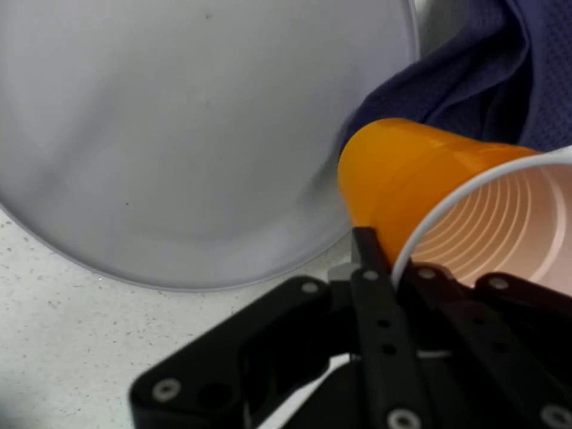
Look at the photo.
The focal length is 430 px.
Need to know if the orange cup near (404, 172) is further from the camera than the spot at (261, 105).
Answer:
no
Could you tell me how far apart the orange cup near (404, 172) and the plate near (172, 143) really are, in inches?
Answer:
6.3
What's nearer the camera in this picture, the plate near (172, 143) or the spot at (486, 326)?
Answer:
spot at (486, 326)
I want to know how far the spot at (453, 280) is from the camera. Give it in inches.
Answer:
4.9
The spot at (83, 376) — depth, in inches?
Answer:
13.7
